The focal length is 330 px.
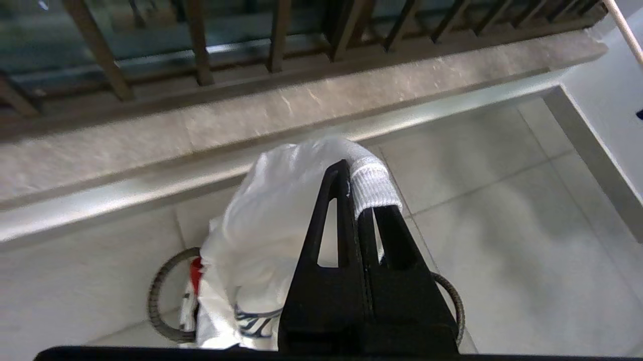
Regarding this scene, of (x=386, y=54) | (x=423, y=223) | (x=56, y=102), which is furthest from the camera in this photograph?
(x=423, y=223)

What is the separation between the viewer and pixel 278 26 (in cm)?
50.3

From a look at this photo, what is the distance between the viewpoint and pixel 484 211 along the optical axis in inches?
39.33

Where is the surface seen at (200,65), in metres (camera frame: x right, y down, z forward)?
(-0.195, -0.194, 0.518)

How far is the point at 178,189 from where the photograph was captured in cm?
75.3

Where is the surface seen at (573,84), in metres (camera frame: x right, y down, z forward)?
(0.870, -0.353, 1.117)

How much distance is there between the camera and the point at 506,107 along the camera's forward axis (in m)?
1.158

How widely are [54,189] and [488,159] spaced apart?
1.121 metres

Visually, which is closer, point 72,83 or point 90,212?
point 72,83

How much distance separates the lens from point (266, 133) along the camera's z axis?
2.039 feet

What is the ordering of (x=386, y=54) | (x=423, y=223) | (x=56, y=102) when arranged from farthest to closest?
(x=423, y=223)
(x=386, y=54)
(x=56, y=102)

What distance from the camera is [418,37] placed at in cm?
71.8

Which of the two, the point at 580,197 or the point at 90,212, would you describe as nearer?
the point at 90,212

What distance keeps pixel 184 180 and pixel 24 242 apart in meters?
0.348

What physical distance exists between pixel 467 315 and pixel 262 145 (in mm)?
709

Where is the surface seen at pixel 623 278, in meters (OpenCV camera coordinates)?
(0.968, 0.295, 1.040)

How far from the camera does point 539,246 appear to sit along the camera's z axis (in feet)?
3.298

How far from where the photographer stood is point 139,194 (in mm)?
715

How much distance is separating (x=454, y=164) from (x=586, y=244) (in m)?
0.510

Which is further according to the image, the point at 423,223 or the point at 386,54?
the point at 423,223

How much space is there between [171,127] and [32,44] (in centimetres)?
20.9

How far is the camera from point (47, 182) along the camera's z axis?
508 mm

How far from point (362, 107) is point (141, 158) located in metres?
0.432
